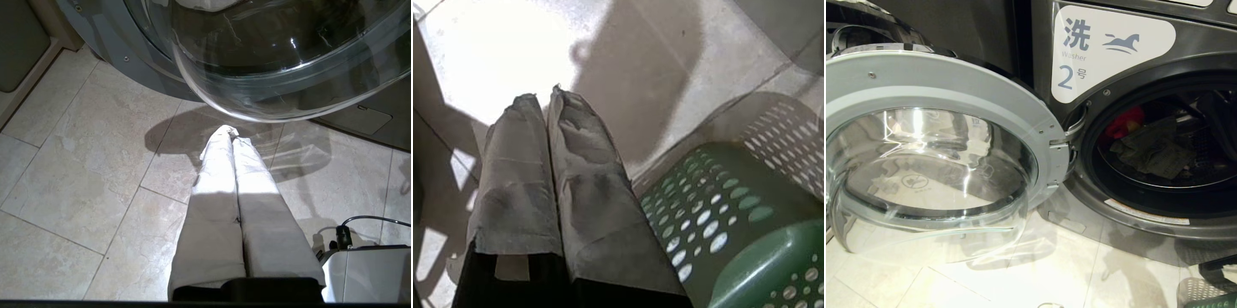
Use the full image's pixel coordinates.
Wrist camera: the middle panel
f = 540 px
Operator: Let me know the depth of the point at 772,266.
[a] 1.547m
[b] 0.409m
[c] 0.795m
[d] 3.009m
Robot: c
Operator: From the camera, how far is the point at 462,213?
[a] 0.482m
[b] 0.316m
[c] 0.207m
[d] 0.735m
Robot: d
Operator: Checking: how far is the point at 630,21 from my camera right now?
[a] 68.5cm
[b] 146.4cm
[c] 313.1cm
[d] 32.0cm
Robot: a
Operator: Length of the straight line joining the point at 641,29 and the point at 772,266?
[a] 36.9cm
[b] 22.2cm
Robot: a
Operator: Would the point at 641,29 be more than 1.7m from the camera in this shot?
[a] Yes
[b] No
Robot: b
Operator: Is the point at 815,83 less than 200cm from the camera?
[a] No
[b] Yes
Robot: b
